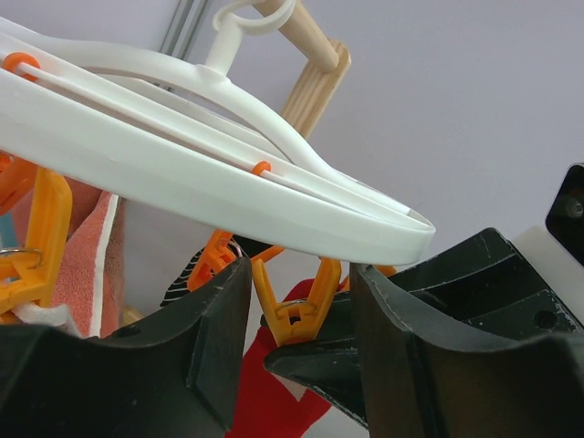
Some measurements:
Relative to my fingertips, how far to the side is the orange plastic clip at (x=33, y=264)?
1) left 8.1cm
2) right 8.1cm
1
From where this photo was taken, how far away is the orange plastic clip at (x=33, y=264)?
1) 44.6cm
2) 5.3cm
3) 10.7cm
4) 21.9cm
3
